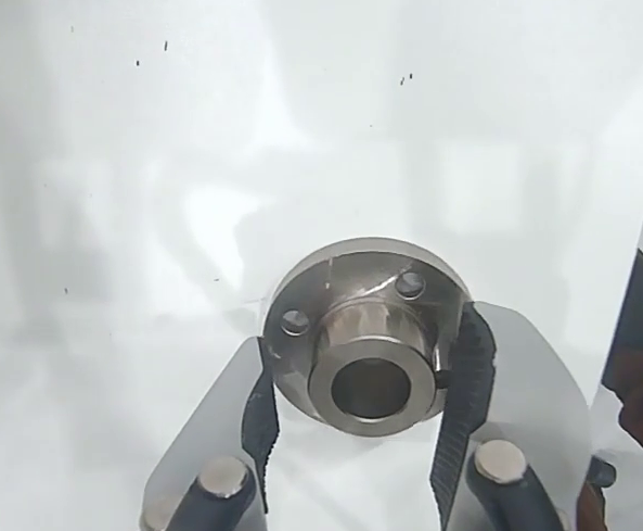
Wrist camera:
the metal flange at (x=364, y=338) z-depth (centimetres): 11.2
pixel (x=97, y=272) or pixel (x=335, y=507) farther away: pixel (x=335, y=507)
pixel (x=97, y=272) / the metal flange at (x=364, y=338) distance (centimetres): 7.3
